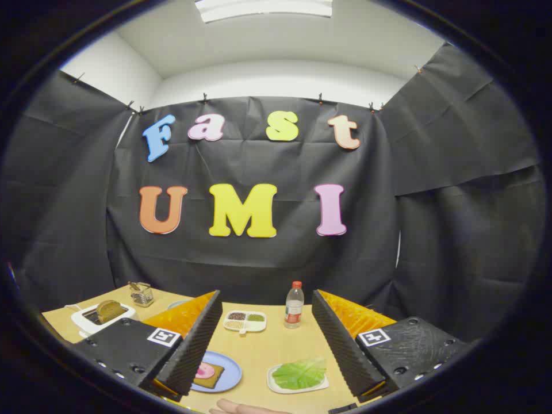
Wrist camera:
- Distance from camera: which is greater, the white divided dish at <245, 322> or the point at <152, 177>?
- It would be the point at <152, 177>.
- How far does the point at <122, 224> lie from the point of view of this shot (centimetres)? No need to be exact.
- The camera is 82cm from the point at <122, 224>.
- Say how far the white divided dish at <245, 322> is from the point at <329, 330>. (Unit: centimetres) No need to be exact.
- About 65cm, straight-line.
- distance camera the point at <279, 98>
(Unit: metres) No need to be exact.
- Estimated at 1.02m.
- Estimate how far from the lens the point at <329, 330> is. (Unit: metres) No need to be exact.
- The camera is 0.09m from the point at <329, 330>.
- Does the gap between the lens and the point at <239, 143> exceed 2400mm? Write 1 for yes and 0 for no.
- 0
